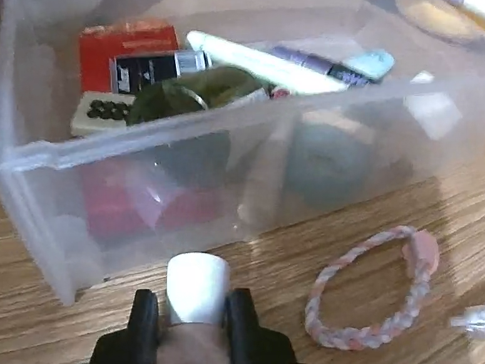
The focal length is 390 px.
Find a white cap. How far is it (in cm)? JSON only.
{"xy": [196, 275], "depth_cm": 12.3}
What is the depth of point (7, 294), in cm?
13.9
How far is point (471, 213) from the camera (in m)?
0.178
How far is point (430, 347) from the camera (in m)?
0.133
